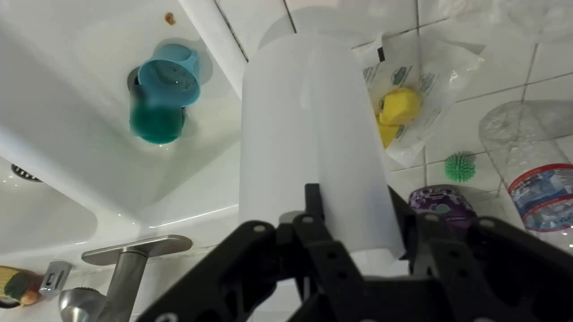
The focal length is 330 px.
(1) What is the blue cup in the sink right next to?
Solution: A green cup
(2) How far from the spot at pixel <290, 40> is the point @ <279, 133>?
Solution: 7.2 centimeters
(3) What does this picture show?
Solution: A robot-style gripper is holding a white cylinder above a sink and a tiled counter with various small items on it.
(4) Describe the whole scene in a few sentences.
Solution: A black gripper holds a white cylindrical object over a white sink and a white tiled counter. Blue and green cups sit in the sink, and a metal faucet is at the lower left. On the tiles to the right are a clear plastic bag with something yellow in it, a small spiky green ball, a purple item and a clear plastic bottle.
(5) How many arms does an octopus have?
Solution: Eight
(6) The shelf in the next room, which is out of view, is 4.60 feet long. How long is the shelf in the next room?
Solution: 4.60 feet
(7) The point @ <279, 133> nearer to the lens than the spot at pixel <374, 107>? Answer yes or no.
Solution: yes
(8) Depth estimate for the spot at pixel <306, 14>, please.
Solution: 30.5 centimeters
